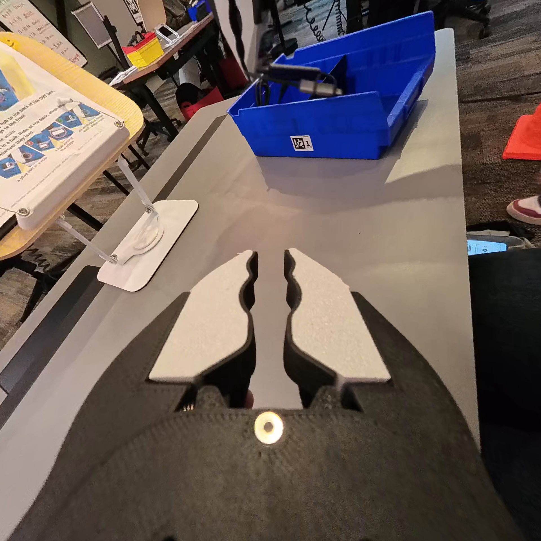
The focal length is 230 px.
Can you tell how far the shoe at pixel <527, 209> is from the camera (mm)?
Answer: Roughly 865 millimeters.
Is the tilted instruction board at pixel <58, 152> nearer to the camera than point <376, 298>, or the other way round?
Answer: Point <376, 298>.
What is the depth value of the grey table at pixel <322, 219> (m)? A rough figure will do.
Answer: Roughly 0.34 meters.
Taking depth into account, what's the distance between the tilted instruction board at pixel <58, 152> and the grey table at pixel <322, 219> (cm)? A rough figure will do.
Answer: Roughly 39 centimeters.
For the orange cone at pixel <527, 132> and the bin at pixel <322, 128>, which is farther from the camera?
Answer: The orange cone.
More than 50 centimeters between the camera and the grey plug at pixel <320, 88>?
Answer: No.
